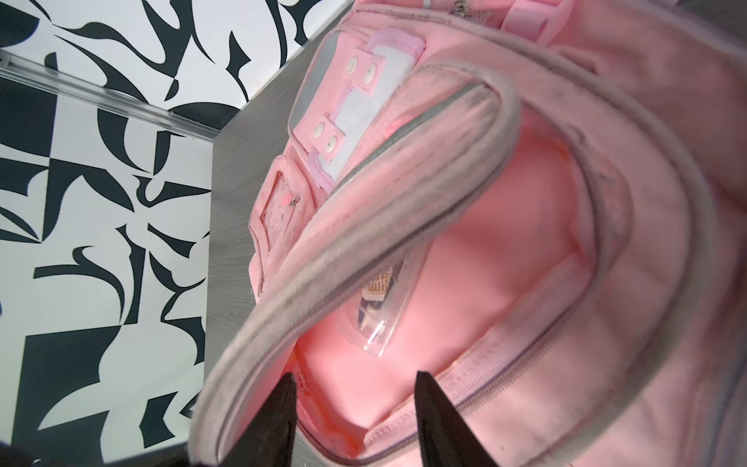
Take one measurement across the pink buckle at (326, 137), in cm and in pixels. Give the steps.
Physical span ≈ 2.4 cm
Edges: (315, 148), (337, 128)
Span in pixels = sqrt((337 - 315)^2 + (148 - 128)^2) = 30 px
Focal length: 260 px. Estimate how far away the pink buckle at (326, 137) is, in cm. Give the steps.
Depth = focal length * physical span / span in pixels = 260 * 2.4 / 30 = 20.8 cm
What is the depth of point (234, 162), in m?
0.625
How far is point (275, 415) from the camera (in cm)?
7.3
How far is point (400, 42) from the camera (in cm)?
18.5
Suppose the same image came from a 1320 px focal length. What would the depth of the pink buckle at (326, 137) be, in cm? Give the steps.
Depth = focal length * physical span / span in pixels = 1320 * 2.4 / 30 = 105.6 cm
